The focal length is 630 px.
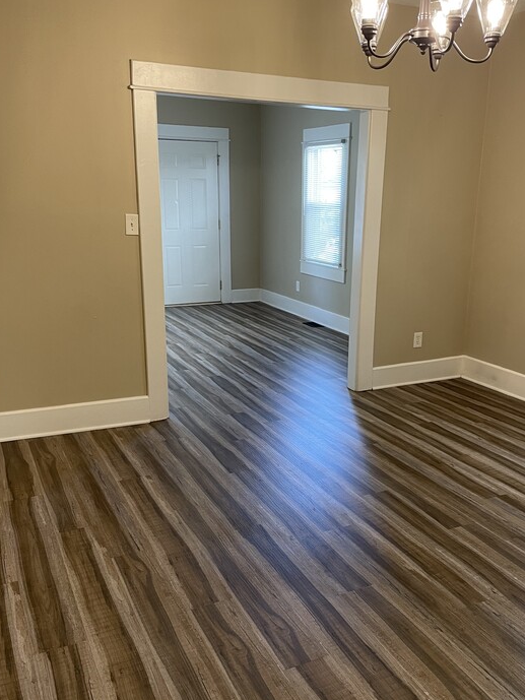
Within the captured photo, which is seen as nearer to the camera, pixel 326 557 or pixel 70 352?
pixel 326 557

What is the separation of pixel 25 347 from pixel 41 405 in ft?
1.22

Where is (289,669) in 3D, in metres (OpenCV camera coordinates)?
(0.09, 1.03, 1.99)

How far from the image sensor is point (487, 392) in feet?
15.9

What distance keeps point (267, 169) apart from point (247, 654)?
6.93 m

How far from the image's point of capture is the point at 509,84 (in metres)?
4.56

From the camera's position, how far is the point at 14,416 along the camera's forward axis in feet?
12.6

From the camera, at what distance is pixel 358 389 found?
4837 millimetres

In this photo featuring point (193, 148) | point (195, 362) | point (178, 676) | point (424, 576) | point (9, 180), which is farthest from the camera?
point (193, 148)

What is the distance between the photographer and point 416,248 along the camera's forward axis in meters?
4.77

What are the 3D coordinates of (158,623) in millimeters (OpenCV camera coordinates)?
(-366, 966, 2210)

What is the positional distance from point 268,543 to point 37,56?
2.84 m

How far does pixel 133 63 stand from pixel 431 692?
348 centimetres

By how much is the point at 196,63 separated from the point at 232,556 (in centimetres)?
286

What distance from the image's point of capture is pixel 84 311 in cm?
391

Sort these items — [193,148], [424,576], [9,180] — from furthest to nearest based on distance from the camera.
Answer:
1. [193,148]
2. [9,180]
3. [424,576]

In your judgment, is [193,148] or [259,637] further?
[193,148]

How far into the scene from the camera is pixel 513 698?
1.85m

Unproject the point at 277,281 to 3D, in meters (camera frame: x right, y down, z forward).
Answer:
(0.20, -0.88, 8.19)

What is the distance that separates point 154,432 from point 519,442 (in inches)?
90.3

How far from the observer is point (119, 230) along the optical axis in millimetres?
3887

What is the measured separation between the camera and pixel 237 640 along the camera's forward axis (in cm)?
212

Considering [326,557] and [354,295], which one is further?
[354,295]
